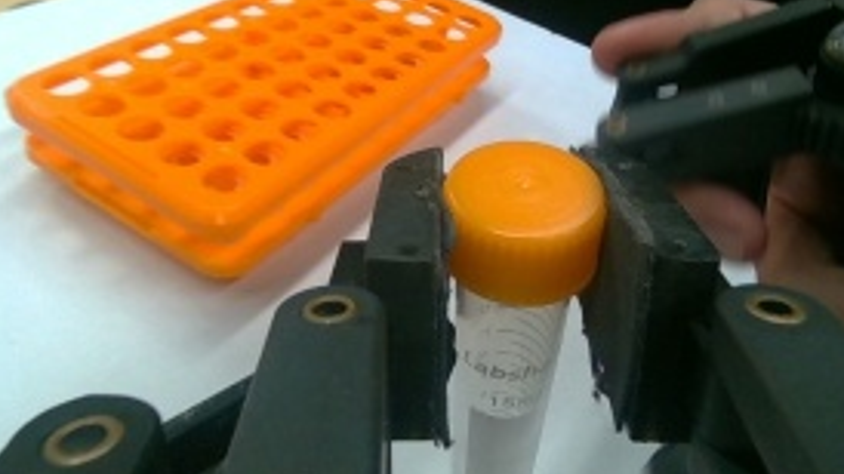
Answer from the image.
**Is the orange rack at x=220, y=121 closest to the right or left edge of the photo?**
left

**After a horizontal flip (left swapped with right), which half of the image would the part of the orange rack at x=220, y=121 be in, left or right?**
right

